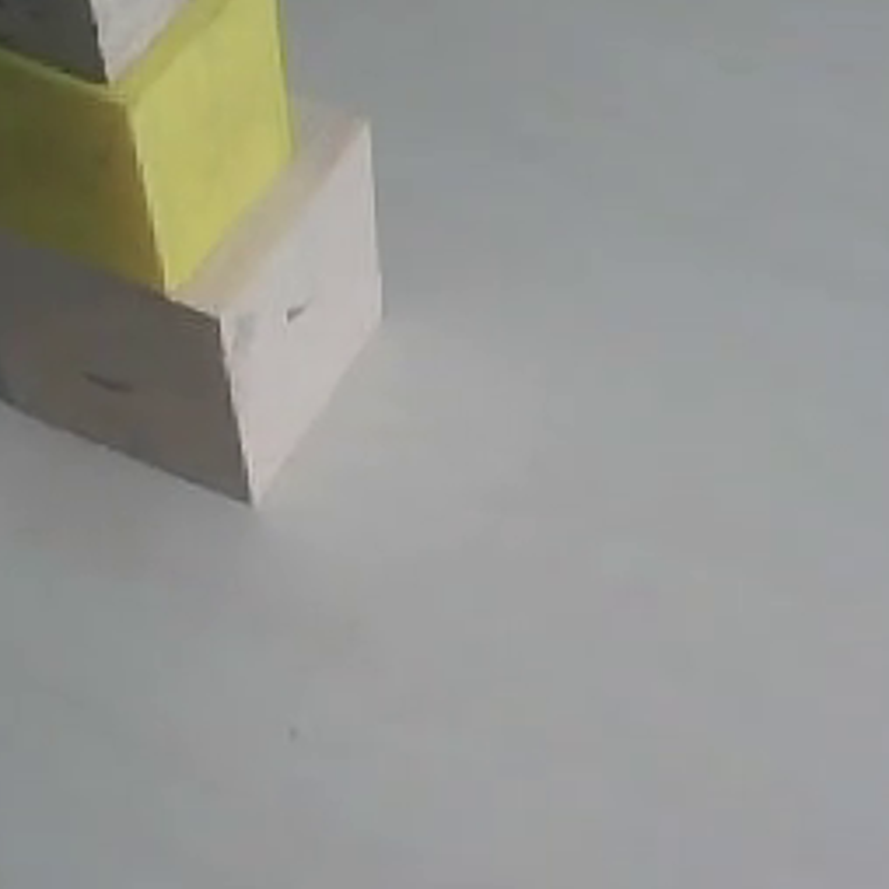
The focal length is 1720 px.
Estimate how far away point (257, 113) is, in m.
0.43
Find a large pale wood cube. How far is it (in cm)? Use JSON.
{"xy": [201, 379], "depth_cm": 45.9}
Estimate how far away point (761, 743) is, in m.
0.47
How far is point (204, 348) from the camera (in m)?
0.45
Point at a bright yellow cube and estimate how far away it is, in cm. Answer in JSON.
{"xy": [124, 173], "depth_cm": 40.1}
